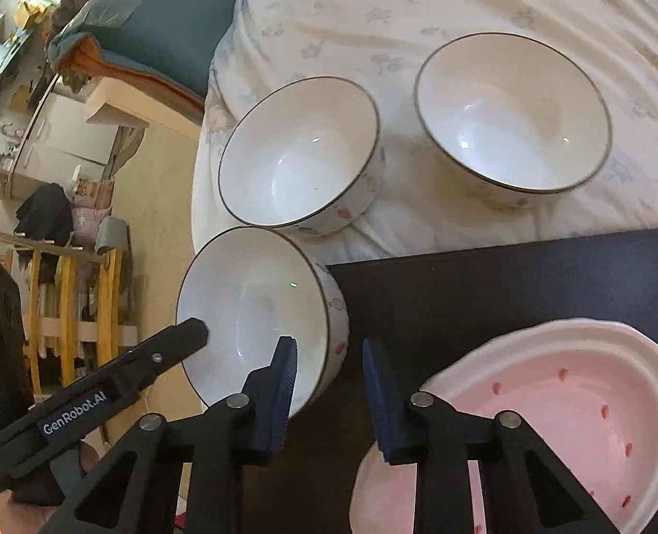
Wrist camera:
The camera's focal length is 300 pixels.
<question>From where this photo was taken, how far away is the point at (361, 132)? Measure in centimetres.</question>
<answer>19.3 cm</answer>
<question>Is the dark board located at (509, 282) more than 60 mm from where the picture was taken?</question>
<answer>Yep</answer>
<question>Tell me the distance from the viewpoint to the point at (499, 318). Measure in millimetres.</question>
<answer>147 mm</answer>
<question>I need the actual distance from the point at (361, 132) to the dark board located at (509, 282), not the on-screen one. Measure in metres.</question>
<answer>0.139 m</answer>
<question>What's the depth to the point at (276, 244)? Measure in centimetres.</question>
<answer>15.6 cm</answer>
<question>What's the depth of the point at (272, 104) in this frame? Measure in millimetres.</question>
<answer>190 mm</answer>
